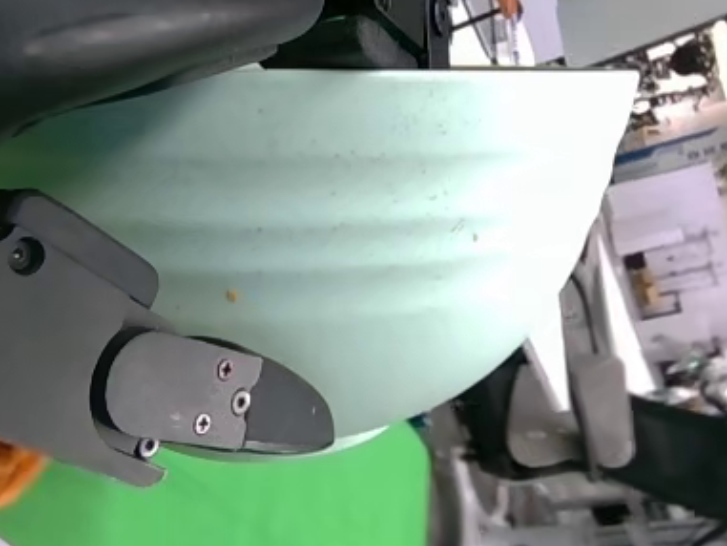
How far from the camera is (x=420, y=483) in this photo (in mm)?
738

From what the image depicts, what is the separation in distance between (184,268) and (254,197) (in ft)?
0.068

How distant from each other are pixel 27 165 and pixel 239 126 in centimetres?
4.4

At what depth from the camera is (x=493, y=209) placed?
0.494 feet

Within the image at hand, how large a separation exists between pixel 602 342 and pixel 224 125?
2.131 meters

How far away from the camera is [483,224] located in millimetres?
152

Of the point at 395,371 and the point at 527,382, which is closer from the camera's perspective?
the point at 395,371

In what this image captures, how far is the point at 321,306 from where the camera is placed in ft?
0.482

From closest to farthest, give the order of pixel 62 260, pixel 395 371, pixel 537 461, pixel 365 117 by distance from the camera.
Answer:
pixel 62 260 < pixel 365 117 < pixel 395 371 < pixel 537 461

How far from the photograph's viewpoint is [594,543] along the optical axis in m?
2.391

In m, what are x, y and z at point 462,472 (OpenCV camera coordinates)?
(0.306, 0.614, 2.364)

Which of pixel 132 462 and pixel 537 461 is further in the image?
pixel 537 461

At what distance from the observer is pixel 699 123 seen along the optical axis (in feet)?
18.179

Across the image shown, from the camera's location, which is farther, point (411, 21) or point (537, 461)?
point (537, 461)

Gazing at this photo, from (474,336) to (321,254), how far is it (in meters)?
0.048

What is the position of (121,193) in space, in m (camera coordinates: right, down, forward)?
(-0.045, -0.015, 0.136)

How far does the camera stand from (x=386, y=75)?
0.433 ft

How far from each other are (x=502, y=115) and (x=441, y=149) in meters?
0.015

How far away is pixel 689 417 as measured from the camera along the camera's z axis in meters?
1.981

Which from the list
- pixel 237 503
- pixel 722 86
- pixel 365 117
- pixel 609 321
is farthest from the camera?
pixel 722 86

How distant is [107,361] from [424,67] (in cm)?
9.0

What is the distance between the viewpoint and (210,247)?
0.139 meters

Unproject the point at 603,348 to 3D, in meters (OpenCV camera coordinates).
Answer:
(0.667, 0.207, 2.111)
